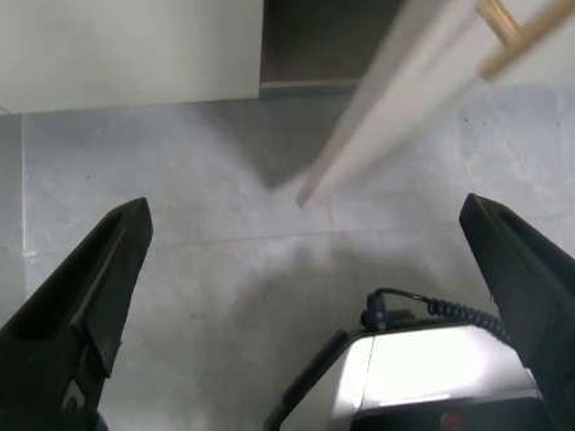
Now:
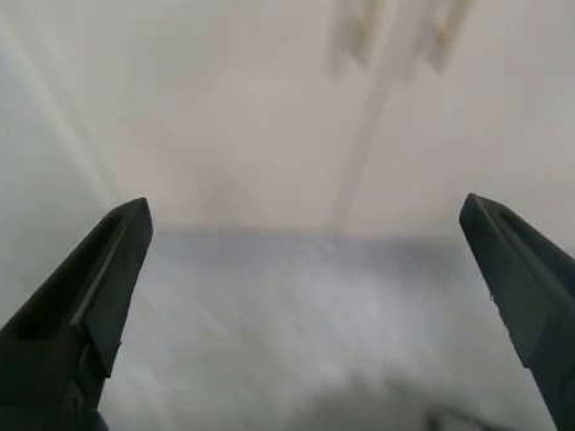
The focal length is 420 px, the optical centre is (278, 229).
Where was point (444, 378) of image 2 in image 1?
[394, 240]
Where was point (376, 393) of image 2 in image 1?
[323, 265]
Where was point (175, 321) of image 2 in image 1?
[92, 218]
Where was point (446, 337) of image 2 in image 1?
[398, 196]
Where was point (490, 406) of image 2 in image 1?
[441, 263]
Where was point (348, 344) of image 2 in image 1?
[291, 218]
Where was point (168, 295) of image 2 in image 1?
[78, 188]
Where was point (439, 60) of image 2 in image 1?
out of view
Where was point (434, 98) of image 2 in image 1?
out of view
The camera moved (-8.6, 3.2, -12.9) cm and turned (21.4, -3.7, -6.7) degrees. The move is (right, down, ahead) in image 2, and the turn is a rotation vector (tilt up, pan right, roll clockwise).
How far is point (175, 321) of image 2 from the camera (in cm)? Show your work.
Same point in image 1: (92, 218)
Lens distortion: small
Corrected for the turn = (92, 218) rotated by (-21.4, 3.7, 6.7) degrees = (108, 357)
Parallax in x = 108 - 175 = -67 px
Pixels from centre = 108 - 278 = -170 px
Depth = (focal length · move right - pixels from centre · move ahead) / parallax = (420 · (-8.6) - (-170) · (-12.9)) / (-67) = (-3612 - 2193) / (-67) = -5805 / (-67) = 86.6 cm
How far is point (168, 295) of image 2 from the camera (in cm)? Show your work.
Same point in image 1: (78, 188)
Lens distortion: small
Corrected for the turn = (78, 188) rotated by (-21.4, 3.7, 6.7) degrees = (103, 325)
Parallax in x = 103 - 168 = -65 px
Pixels from centre = 103 - 278 = -175 px
Depth = (focal length · move right - pixels from centre · move ahead) / parallax = (420 · (-8.6) - (-175) · (-12.9)) / (-65) = (-3612 - 2257.5) / (-65) = -5869.5 / (-65) = 90.3 cm
